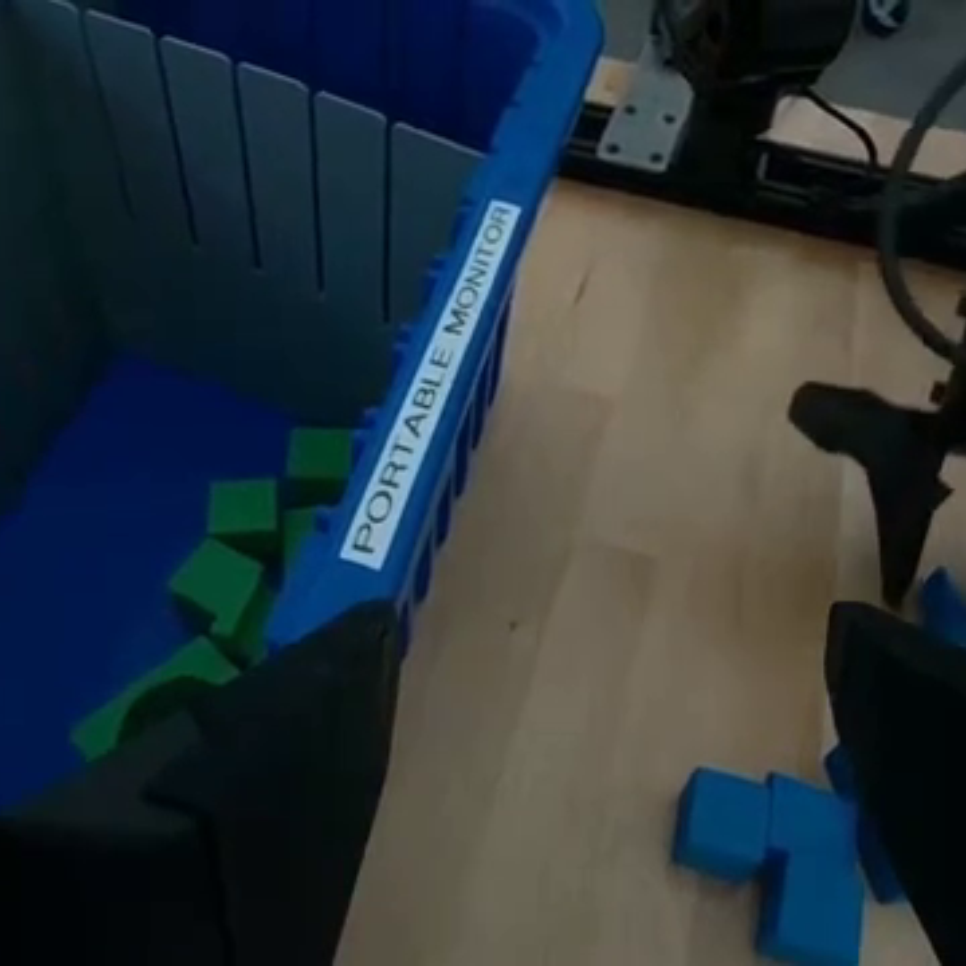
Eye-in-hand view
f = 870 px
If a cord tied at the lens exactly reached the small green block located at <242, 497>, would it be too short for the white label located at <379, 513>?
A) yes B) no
B
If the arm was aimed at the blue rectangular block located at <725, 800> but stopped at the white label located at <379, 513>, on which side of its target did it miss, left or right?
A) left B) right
A
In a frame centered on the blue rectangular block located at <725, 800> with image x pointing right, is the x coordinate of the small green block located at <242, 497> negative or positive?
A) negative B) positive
A
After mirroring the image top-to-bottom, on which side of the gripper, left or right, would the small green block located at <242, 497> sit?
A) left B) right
A
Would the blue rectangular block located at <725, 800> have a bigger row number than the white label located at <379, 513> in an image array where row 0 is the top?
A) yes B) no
A
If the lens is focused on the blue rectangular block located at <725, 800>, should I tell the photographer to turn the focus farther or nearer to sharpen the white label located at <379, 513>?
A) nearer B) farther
A
